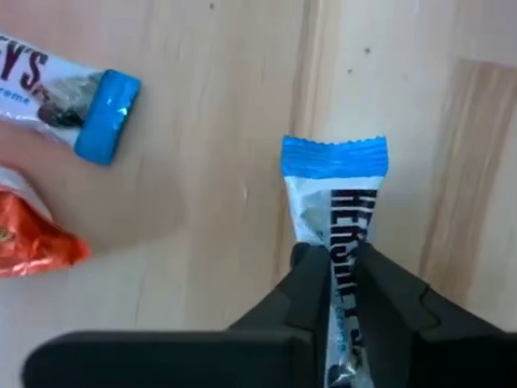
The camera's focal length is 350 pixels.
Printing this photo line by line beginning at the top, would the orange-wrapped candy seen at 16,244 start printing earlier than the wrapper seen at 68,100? no
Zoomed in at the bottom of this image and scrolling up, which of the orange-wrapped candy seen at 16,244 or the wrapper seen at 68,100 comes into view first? the orange-wrapped candy
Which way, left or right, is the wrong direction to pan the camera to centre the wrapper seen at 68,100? right
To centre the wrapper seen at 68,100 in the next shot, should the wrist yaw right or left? left
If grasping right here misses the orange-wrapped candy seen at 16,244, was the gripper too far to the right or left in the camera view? right
